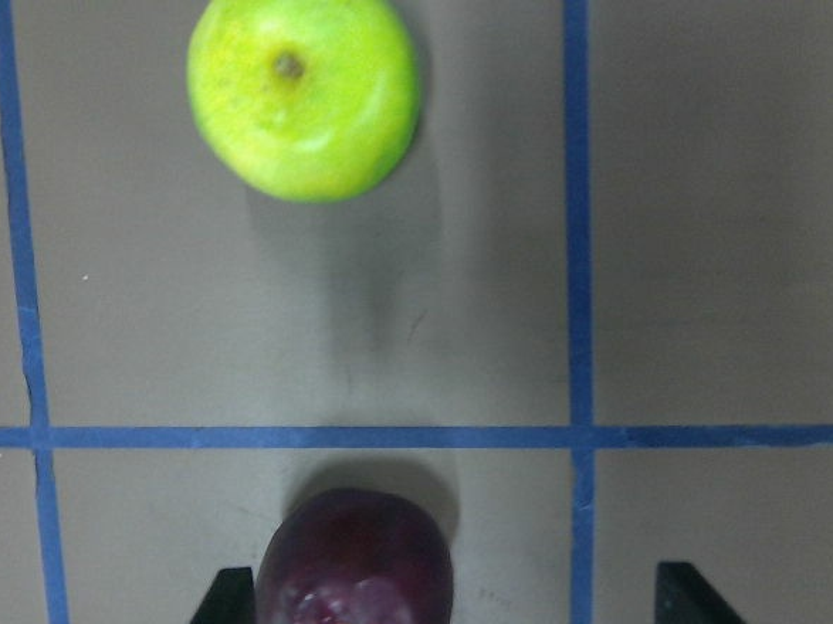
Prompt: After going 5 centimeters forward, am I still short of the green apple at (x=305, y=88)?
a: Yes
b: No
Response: a

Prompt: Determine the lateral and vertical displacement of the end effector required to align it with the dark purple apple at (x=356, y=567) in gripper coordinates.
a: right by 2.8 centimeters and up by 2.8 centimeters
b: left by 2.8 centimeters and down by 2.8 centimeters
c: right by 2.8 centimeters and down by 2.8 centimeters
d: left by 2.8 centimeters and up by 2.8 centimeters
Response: b

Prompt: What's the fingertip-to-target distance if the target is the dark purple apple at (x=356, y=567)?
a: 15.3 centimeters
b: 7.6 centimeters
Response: b

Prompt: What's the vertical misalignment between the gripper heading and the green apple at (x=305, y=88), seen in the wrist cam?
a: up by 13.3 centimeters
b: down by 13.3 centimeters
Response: a

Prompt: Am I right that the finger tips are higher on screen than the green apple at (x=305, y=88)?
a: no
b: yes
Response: a

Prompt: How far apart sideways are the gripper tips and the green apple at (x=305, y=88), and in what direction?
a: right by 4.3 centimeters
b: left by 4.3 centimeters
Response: b

